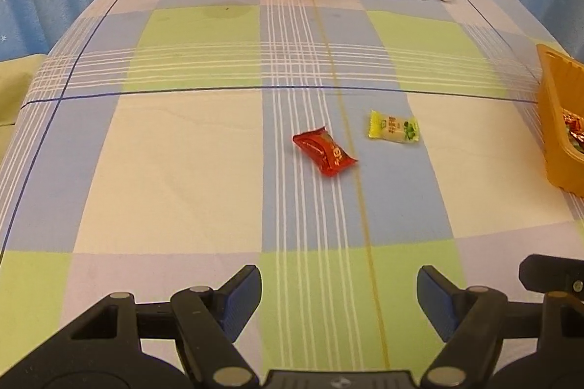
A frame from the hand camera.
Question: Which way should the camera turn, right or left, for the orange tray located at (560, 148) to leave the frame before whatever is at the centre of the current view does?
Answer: left

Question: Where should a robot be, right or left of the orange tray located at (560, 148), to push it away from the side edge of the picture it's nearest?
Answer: right

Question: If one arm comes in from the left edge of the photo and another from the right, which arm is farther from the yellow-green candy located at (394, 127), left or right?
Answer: left

